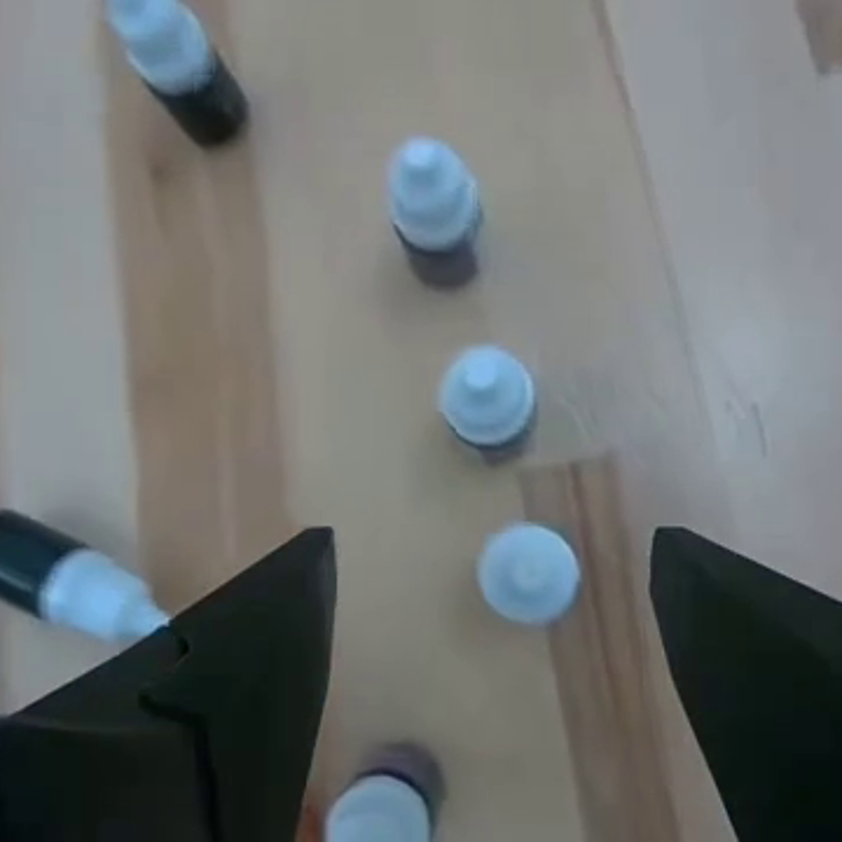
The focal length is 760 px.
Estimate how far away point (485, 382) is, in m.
0.133
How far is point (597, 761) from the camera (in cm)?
15.9
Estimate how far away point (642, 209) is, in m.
0.178
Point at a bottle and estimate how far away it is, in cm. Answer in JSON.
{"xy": [176, 61], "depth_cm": 16.4}
